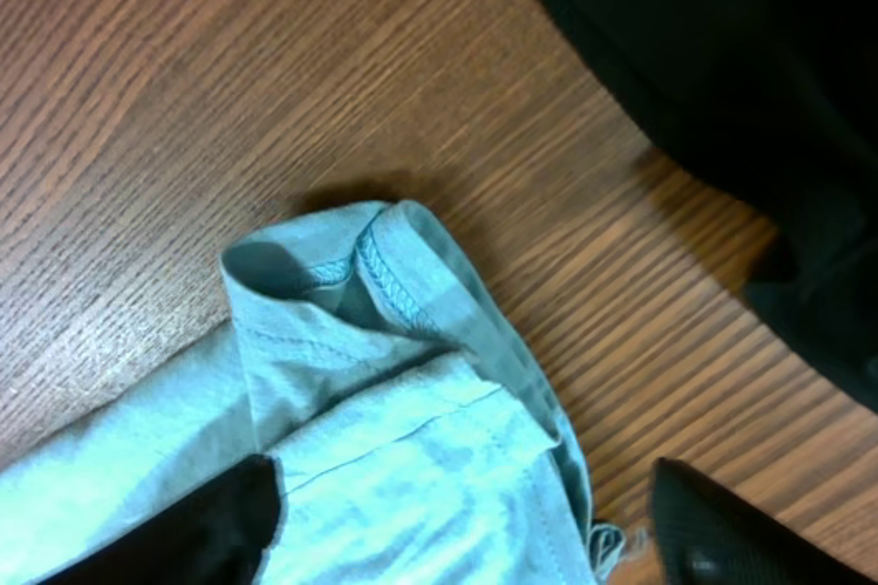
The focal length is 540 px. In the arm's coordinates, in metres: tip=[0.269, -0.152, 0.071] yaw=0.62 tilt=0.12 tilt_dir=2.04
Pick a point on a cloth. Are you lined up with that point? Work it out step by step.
Cloth: at (365, 377)
Spot straight below the gripper: (462, 334)
Offset right in the picture ~ -0.028 m
Offset up in the picture ~ -0.014 m
Picture right, in the arm's axes = (cos(yaw), sin(yaw)) = (cos(0.62), sin(0.62)) = (0.814, 0.581)
Picture up, in the arm's axes = (-sin(yaw), cos(yaw)) = (-0.581, 0.814)
Move = offset right * picture right + offset up * picture up = -0.028 * (0.814, 0.581) + (-0.014) * (-0.581, 0.814) = (-0.015, -0.028) m
New position = tip + move = (0.269, -0.152) + (-0.015, -0.028) = (0.254, -0.180) m
Length of the move = sqrt((-0.015)**2 + (-0.028)**2) = 0.032 m
Lined up (within 0.02 m)? 0.032 >= 0.02, so no
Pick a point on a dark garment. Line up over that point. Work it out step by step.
Dark garment: at (814, 95)
Spot straight below the gripper: (462, 334)
Offset right in the picture ~ 0.092 m
Offset up in the picture ~ 0.067 m
Picture right, in the arm's axes = (cos(yaw), sin(yaw)) = (cos(0.62), sin(0.62)) = (0.814, 0.581)
Picture up, in the arm's axes = (-sin(yaw), cos(yaw)) = (-0.581, 0.814)
Move = offset right * picture right + offset up * picture up = 0.092 * (0.814, 0.581) + 0.067 * (-0.581, 0.814) = (0.036, 0.108) m
New position = tip + move = (0.269, -0.152) + (0.036, 0.108) = (0.305, -0.044) m
Length of the move = sqrt(0.036**2 + 0.108**2) = 0.114 m
Lined up before moving (within 0.02 m)? 0.114 >= 0.02, so no
